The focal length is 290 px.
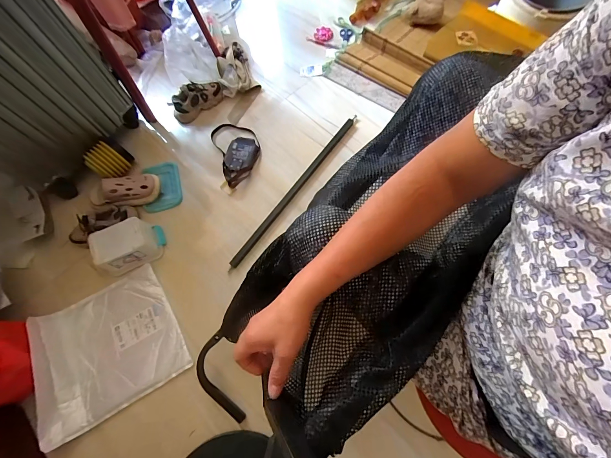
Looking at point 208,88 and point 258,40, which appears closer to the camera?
point 208,88

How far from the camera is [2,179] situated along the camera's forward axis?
92.6 centimetres

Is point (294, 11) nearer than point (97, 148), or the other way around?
point (97, 148)

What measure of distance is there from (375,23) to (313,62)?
1.073 ft

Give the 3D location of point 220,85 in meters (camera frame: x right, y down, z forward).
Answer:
(-0.318, -0.541, 1.089)

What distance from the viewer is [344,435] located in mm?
305

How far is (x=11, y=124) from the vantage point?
75.4cm

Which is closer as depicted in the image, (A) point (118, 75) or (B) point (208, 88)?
(A) point (118, 75)

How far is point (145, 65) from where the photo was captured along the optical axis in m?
1.21

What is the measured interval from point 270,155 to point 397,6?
0.89m

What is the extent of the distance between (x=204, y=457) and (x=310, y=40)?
58.11 inches

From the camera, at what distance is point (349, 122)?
102.2cm

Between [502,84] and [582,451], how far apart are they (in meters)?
0.26

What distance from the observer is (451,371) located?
1.166 feet

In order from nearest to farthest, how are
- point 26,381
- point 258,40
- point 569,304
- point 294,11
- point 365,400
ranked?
point 569,304 → point 365,400 → point 26,381 → point 294,11 → point 258,40

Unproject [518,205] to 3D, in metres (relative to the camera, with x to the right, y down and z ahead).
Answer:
(0.179, -0.020, 0.243)

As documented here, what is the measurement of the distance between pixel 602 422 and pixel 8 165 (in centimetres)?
121.1

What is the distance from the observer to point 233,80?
1.16 meters

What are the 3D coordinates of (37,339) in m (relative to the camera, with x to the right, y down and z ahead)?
(-0.691, 0.285, 0.747)

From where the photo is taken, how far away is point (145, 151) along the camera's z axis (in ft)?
3.45

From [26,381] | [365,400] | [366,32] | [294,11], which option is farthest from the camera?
[294,11]

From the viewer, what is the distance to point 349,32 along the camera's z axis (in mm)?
1214

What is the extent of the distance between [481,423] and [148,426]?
775 mm
